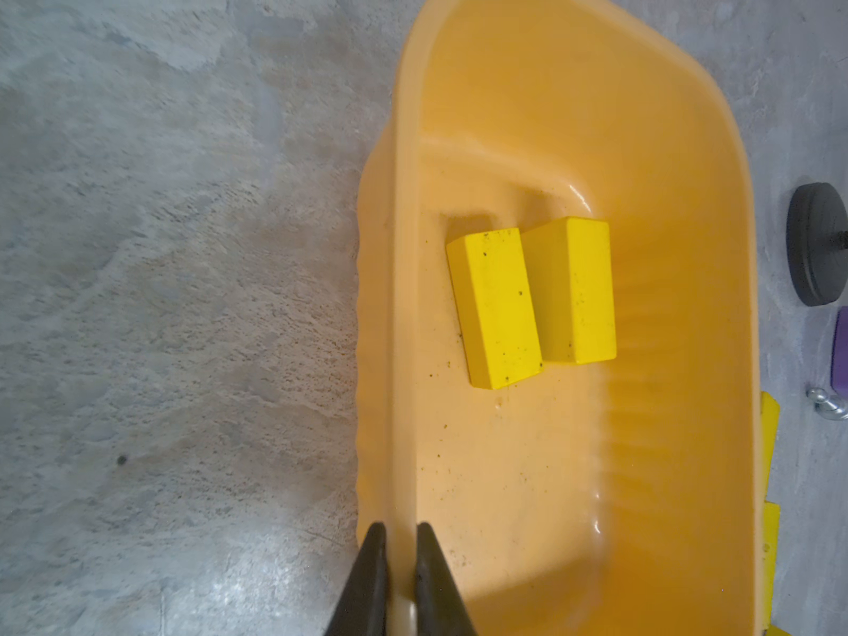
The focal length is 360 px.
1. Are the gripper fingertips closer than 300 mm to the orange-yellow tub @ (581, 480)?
Yes.
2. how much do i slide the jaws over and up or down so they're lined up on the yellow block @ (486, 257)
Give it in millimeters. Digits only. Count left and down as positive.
[-35, -47]
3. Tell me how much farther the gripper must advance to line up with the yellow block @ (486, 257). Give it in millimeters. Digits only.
86
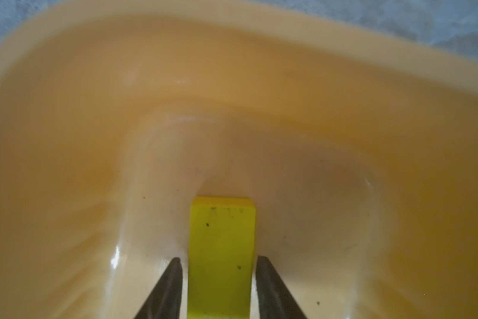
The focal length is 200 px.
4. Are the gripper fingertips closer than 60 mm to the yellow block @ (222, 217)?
Yes.
